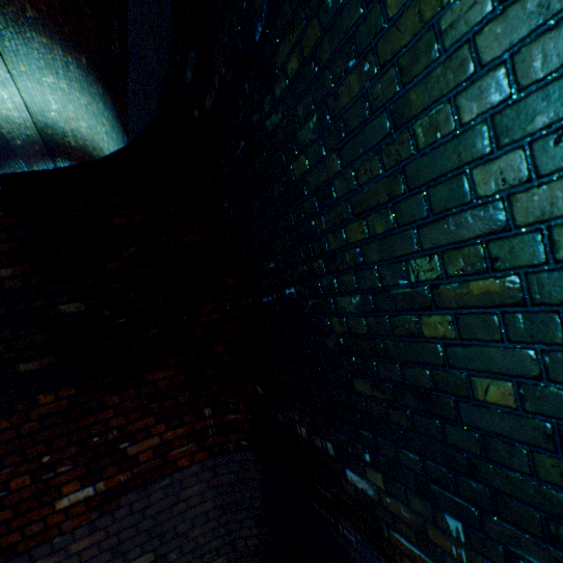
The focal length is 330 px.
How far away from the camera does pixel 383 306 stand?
48.1 inches

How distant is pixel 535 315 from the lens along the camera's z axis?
2.46 feet

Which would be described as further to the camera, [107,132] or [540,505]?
[107,132]

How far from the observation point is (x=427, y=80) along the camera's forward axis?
0.89 m

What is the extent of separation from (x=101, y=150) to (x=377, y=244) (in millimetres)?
11418

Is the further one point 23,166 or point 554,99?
point 23,166

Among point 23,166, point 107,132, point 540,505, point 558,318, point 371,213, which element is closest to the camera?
point 558,318

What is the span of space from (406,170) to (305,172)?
589 mm

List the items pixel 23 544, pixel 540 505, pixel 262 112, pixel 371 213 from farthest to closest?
pixel 23 544 → pixel 262 112 → pixel 371 213 → pixel 540 505

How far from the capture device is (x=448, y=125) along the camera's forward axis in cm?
86

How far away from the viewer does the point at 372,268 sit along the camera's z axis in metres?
1.24

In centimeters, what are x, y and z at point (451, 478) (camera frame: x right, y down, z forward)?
(59, 68, 108)

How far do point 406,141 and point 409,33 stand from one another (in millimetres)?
267

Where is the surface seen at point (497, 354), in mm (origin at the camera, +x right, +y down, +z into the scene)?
(584, 199, 854)

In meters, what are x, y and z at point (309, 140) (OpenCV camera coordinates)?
(0.12, -0.59, 1.44)

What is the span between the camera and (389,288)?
3.86ft

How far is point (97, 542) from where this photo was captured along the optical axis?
2.72 meters

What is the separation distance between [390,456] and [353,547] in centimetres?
97

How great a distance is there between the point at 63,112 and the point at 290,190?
411 inches

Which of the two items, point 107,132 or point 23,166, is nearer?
point 107,132

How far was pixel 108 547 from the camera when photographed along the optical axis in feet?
9.02

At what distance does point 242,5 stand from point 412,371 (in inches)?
74.5

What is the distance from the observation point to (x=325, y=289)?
5.13ft
